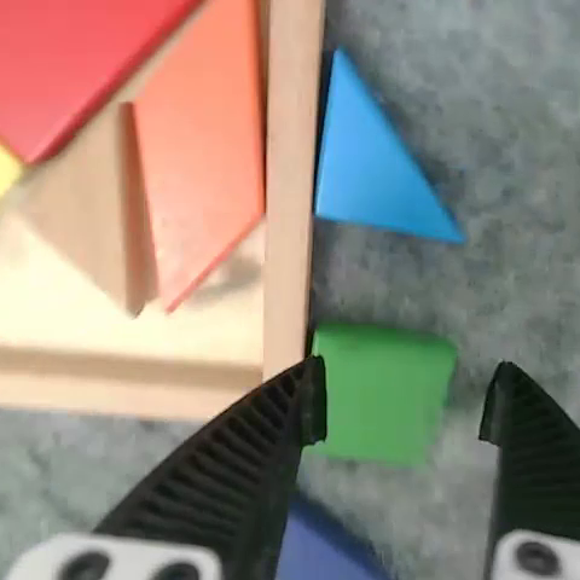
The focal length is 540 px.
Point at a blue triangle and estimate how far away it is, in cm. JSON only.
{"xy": [370, 177], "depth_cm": 12.1}
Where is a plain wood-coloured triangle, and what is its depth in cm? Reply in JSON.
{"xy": [80, 230], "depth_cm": 12.9}
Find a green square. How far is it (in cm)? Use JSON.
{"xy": [382, 393], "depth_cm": 13.9}
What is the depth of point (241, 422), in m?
0.101
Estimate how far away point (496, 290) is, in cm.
13.7
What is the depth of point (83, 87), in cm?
11.8
